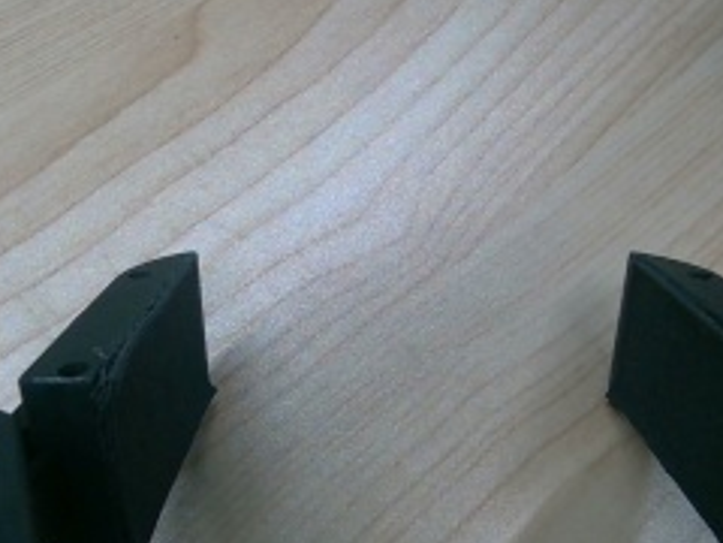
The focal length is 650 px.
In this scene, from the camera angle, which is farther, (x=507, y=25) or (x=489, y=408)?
(x=507, y=25)

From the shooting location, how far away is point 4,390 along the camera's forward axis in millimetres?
107

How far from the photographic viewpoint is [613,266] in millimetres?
120

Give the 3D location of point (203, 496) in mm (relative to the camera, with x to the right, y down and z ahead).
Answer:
(-25, 35, 101)

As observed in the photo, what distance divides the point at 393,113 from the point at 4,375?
3.46 inches

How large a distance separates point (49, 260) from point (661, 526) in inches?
4.43

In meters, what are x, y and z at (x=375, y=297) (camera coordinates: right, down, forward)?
(0.002, 0.005, 0.117)

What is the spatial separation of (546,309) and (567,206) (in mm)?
23

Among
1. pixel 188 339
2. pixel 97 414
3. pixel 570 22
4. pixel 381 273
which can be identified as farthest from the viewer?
pixel 570 22

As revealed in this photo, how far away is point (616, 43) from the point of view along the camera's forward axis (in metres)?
0.147

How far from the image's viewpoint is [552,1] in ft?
0.502

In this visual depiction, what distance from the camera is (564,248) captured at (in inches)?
4.78

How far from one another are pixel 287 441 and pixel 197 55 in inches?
3.44

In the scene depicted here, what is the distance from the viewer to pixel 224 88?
139 millimetres

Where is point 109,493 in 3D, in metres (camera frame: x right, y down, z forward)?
(-0.026, 0.023, 0.067)

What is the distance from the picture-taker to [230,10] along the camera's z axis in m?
0.151

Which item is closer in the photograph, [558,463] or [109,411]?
[109,411]

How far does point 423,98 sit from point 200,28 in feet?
0.175

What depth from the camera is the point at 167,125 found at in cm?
13.4

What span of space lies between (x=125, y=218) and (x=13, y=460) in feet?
0.229

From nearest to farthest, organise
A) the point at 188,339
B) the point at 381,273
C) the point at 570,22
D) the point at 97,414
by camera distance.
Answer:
the point at 97,414, the point at 188,339, the point at 381,273, the point at 570,22

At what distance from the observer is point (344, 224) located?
0.124 metres

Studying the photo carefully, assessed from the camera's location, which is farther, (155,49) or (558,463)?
(155,49)
